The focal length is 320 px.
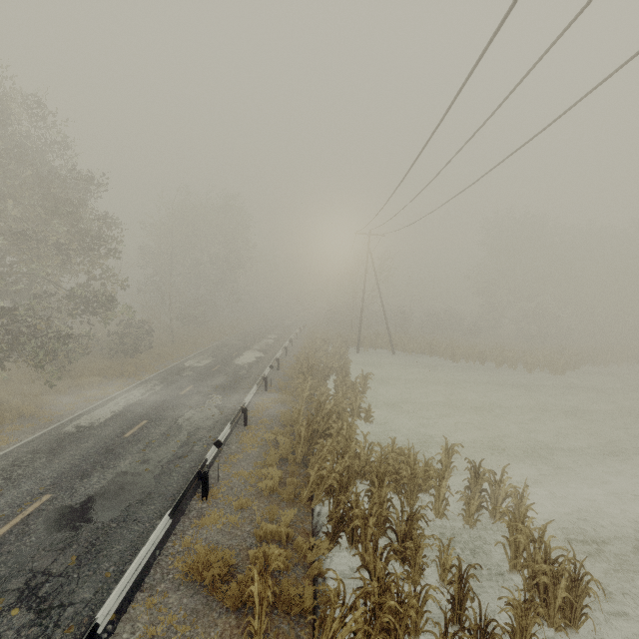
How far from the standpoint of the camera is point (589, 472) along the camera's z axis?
12492 mm

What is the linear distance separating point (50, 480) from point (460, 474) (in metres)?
13.7

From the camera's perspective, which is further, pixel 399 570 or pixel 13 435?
pixel 13 435

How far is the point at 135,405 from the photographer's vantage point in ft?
51.7

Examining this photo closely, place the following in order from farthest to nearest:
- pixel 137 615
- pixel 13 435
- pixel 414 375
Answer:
pixel 414 375, pixel 13 435, pixel 137 615

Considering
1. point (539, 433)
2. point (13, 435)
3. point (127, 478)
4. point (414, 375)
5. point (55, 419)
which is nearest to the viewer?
point (127, 478)

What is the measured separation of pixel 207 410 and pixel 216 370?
7.39 m

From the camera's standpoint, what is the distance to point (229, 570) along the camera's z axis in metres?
7.11

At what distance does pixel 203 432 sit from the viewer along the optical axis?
13.2 metres

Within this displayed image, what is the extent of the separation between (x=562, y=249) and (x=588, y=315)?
9.31 meters

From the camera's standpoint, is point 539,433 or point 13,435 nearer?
point 13,435

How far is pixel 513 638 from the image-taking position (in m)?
6.02

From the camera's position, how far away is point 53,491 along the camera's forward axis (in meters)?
9.12

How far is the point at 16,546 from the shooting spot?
7223 mm

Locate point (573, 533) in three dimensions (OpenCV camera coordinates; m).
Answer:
(7.37, 6.21, 9.27)

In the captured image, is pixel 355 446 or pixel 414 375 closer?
pixel 355 446

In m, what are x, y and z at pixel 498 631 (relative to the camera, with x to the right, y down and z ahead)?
(3.62, 6.30, 6.45)

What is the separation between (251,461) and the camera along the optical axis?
11.5 metres

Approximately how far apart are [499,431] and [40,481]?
18634 mm

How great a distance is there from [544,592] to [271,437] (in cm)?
911

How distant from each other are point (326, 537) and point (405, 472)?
3.06 meters
